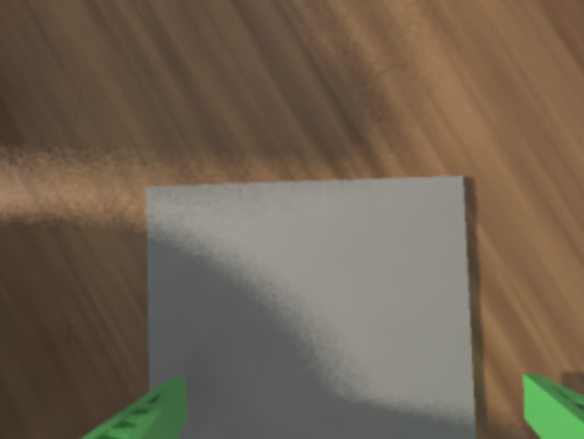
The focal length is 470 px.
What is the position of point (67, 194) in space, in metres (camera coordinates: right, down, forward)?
(-0.065, -0.008, 0.140)

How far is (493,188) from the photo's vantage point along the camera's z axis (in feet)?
0.43

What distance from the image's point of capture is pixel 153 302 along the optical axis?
0.453 feet

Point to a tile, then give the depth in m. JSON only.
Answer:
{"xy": [314, 345], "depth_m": 0.136}

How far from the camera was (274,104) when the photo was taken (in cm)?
13.4

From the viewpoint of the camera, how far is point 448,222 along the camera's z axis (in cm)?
13.1

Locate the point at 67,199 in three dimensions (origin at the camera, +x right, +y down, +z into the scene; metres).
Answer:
(-0.064, -0.007, 0.140)

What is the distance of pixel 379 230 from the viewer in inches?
5.21

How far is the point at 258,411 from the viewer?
0.453 feet

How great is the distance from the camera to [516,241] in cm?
13.2

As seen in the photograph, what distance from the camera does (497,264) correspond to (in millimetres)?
133
